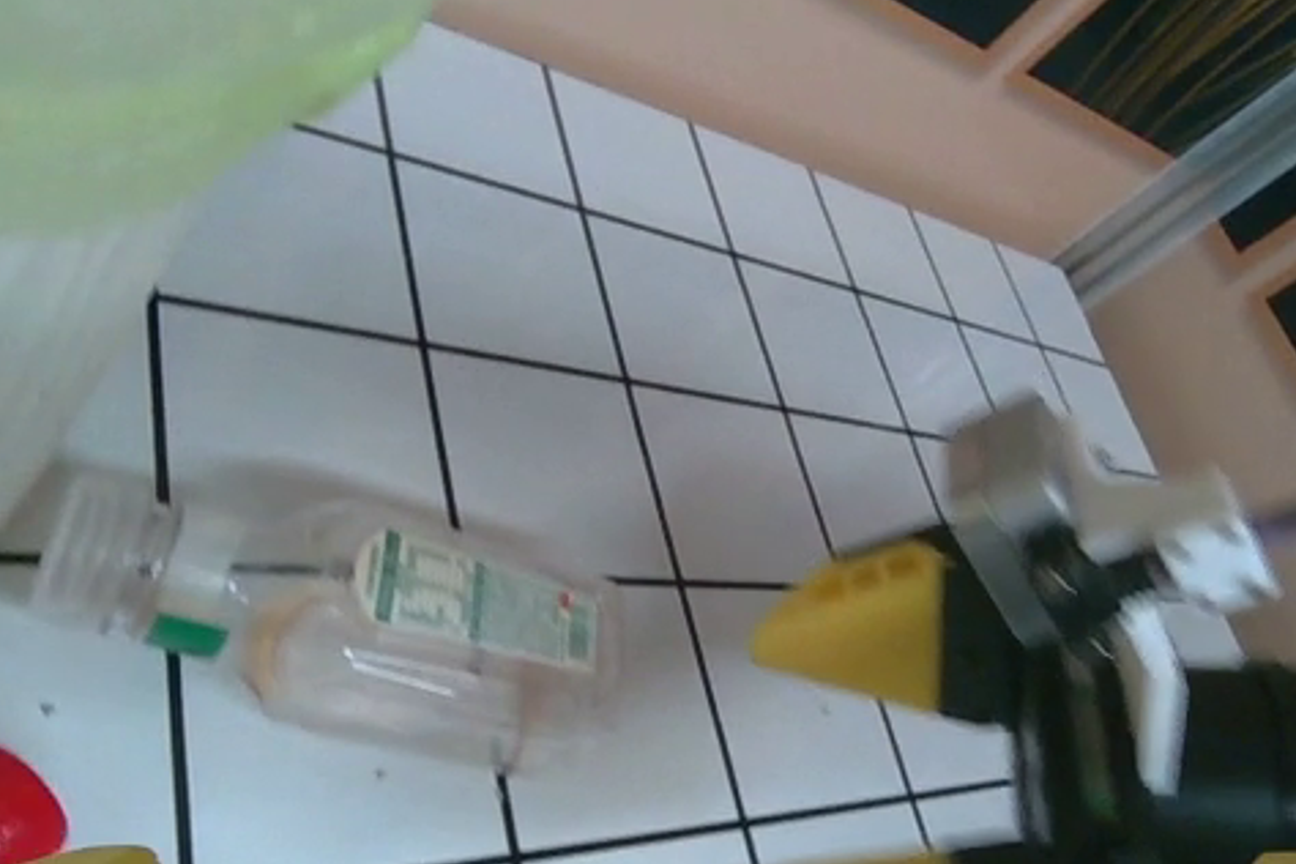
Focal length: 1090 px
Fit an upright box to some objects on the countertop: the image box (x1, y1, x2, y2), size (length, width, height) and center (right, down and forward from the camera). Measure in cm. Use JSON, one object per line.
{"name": "clear plastic bottle", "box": [33, 473, 621, 771], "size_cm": [15.6, 6.0, 5.9], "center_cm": [-8.9, 5.7, 31.5]}

